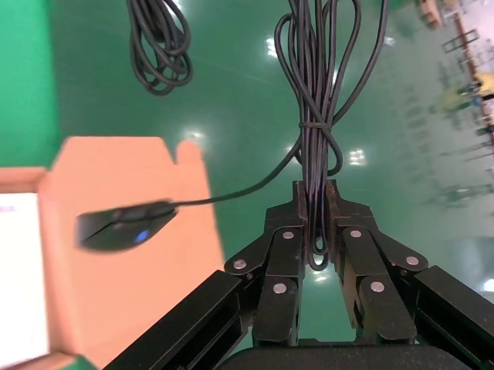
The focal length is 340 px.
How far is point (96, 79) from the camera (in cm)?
56.2
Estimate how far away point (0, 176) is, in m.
0.413
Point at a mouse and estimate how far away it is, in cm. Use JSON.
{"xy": [110, 237], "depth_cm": 46.0}
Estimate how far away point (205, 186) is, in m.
0.580
